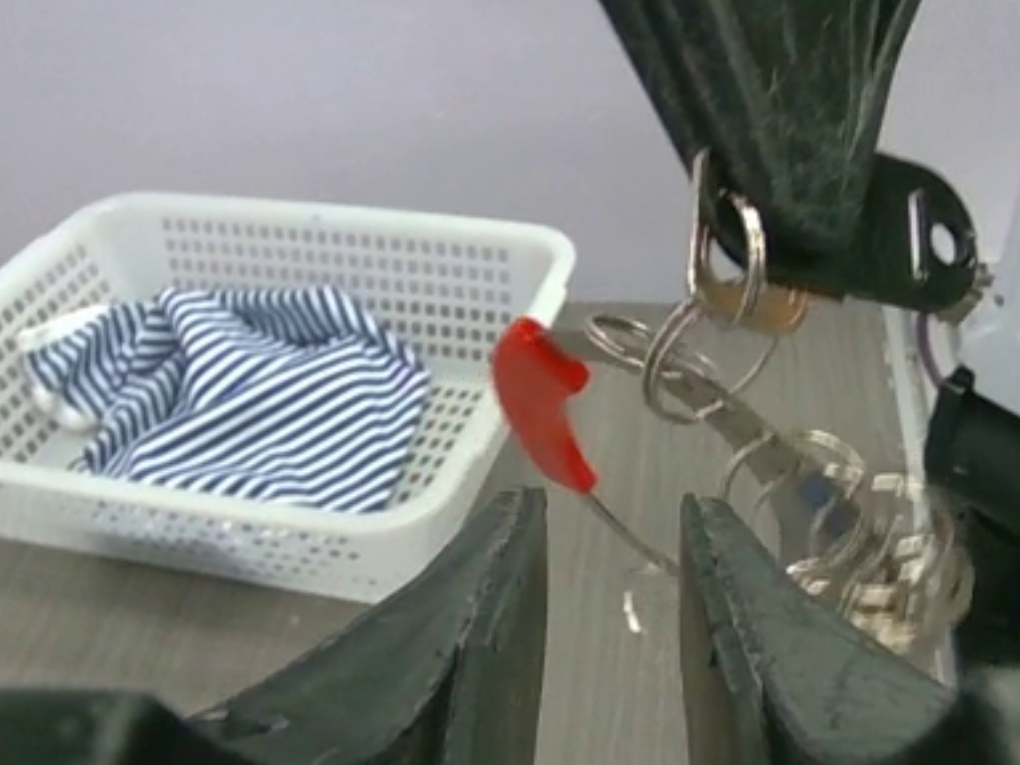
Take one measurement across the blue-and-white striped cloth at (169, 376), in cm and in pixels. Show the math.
Actual size: about 24.3 cm
Endpoints: (25, 356), (420, 412)
Apparent size = sqrt((420 - 25)^2 + (412 - 356)^2) = 399 px
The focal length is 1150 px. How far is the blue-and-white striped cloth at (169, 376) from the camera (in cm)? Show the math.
Distance = focal length * actual size / apparent size = 1150 * 24.3 / 399 = 70.0 cm
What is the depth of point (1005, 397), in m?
0.483
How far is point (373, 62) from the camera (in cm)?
76.7
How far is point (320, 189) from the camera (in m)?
0.830
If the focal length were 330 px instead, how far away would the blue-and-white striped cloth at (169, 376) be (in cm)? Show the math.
Distance = focal length * actual size / apparent size = 330 * 24.3 / 399 = 20.1 cm
